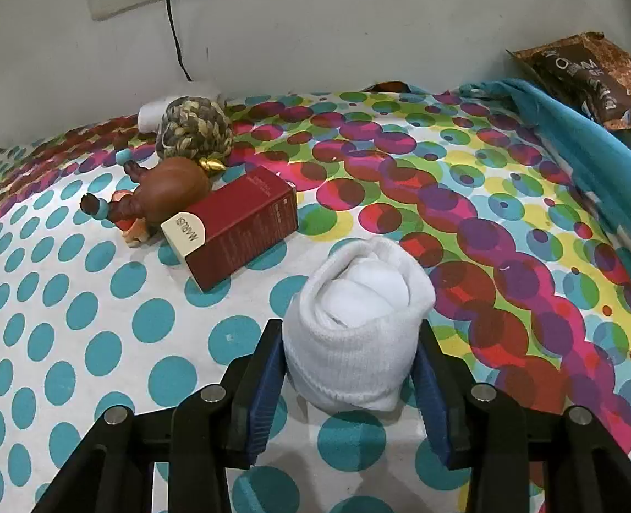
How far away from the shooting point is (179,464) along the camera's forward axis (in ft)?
0.18

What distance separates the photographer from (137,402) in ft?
0.40

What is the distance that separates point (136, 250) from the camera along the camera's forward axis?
176mm

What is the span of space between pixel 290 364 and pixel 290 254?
0.239 feet

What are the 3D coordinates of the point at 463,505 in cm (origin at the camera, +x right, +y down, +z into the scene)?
(4.8, 8.8, 8.6)

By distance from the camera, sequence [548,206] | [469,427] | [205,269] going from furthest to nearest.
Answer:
[548,206] > [205,269] > [469,427]

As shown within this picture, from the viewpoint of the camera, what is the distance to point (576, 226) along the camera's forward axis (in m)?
0.16

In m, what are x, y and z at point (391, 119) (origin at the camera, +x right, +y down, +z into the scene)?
(0.058, -0.107, 0.244)

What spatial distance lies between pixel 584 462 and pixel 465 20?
315 mm

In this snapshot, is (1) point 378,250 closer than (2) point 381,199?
Yes

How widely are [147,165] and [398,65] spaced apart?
0.755 ft

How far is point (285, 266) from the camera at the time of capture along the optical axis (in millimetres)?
161

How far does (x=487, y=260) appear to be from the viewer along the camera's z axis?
0.15 meters

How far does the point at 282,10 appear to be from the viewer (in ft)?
0.75

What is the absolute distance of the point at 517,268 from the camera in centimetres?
14.8

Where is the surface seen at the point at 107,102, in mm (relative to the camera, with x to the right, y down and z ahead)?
(-232, -162, 290)

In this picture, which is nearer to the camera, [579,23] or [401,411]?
[401,411]

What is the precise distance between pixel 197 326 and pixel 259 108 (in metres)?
0.20

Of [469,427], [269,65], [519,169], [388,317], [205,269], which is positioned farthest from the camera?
[269,65]

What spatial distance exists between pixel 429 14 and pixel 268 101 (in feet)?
0.53

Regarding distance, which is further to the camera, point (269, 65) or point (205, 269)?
point (269, 65)

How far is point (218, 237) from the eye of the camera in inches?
5.54

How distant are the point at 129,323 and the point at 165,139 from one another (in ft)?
0.34
